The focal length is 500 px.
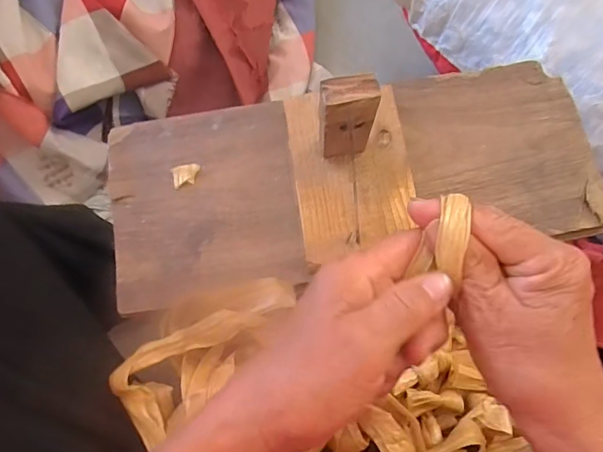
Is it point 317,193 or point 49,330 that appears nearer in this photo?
point 49,330

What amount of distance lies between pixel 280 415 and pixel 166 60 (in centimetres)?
60.1

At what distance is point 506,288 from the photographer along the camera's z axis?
0.746 feet

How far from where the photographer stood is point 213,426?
0.212 metres

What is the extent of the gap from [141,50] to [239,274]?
1.369 feet

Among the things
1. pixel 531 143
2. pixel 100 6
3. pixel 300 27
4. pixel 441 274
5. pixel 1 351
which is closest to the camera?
pixel 441 274

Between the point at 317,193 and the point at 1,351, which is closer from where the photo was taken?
the point at 1,351

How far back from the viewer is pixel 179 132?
0.421m

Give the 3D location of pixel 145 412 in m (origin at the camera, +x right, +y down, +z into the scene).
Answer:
(-0.094, 0.114, 0.311)

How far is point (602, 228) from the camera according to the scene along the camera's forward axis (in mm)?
379

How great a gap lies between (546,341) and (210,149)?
0.967 ft

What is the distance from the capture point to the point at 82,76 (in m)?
0.626

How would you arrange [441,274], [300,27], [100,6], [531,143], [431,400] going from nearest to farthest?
1. [441,274]
2. [431,400]
3. [531,143]
4. [100,6]
5. [300,27]

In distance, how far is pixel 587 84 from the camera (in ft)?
1.688

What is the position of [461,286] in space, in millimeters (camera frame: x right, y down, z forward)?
(77, 29, 234)

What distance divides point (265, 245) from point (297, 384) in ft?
0.652

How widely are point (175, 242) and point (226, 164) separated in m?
0.075

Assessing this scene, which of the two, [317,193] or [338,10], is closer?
[317,193]

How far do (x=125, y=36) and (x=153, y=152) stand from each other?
304mm

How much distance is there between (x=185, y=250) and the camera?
0.391m

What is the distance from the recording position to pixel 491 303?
227 mm

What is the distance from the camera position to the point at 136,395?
1.045 feet

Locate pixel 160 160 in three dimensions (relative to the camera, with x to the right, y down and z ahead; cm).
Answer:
(-11.3, -5.3, 41.3)
